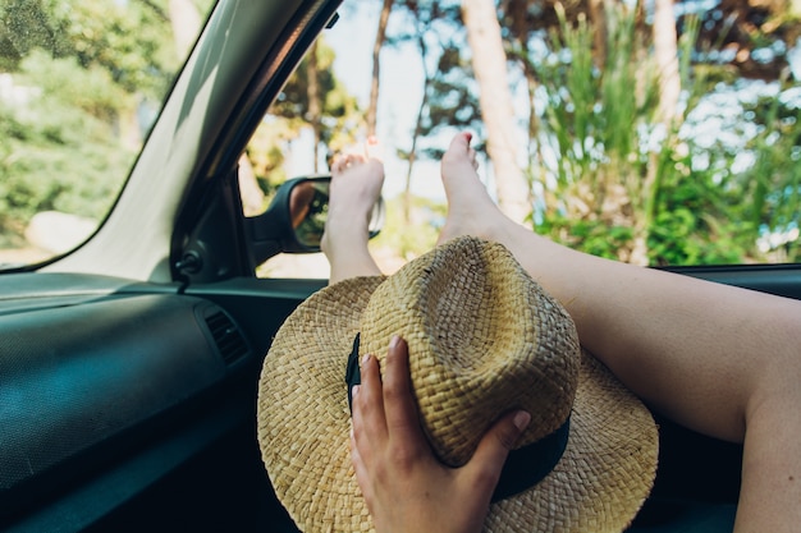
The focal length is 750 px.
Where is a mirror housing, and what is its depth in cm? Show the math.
Pixel: (298, 219)
Endpoints: (250, 235), (380, 197)
Apparent span = √((380 − 250)² + (235 − 197)²) = 135 px
Real span ≈ 19.8 cm
Distance = focal length × real span / apparent span = 750 × 19.8 / 135 = 110.0 cm
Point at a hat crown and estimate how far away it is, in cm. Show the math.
Pixel: (475, 344)
Endpoints: (403, 267), (554, 428)
Apparent span = √((554 − 403)² + (428 − 267)²) = 221 px
Real span ≈ 18.0 cm
Distance = focal length × real span / apparent span = 750 × 18.0 / 221 = 61.1 cm
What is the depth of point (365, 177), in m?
1.11
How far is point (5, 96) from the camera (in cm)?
82.3
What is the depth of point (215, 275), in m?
1.04
